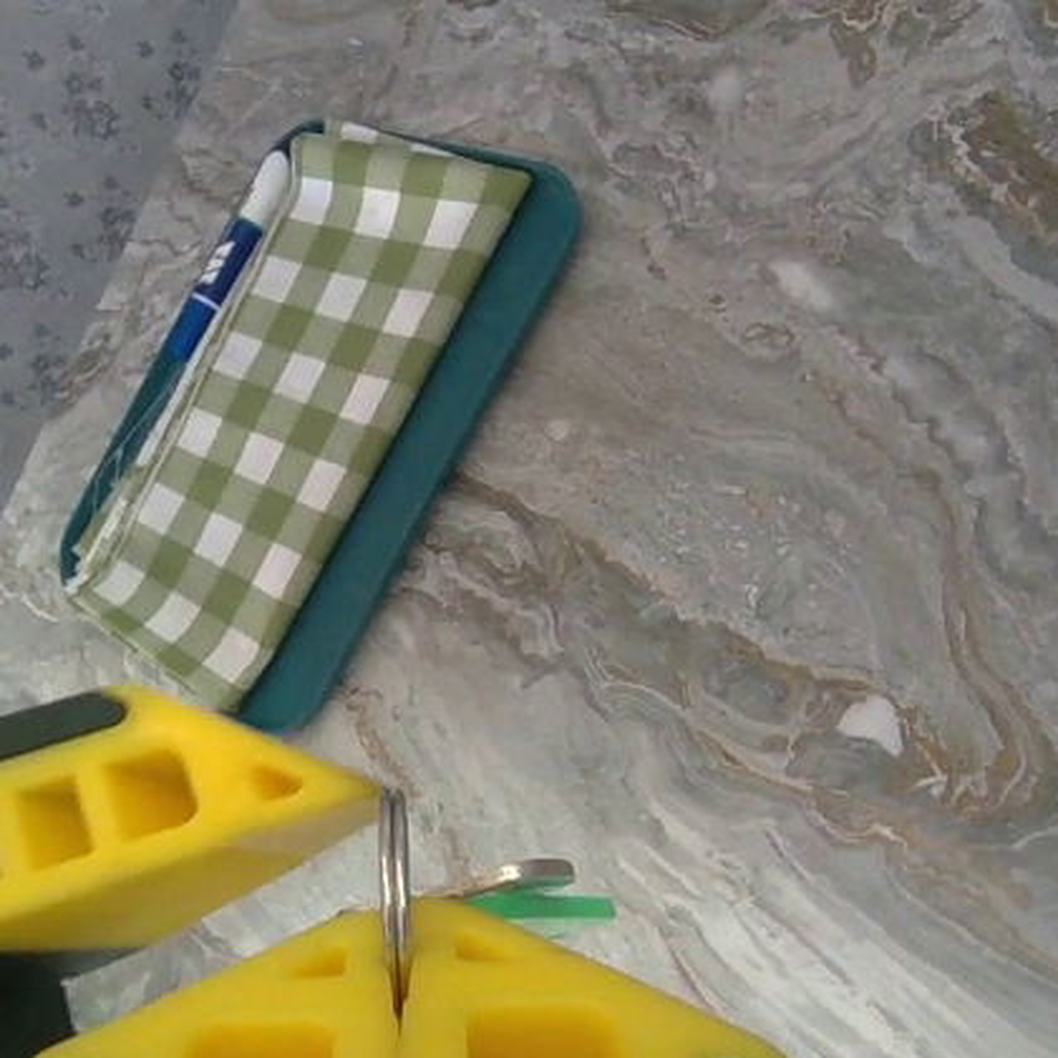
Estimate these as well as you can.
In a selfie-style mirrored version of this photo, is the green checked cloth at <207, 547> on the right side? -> yes
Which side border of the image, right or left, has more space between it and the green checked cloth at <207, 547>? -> right
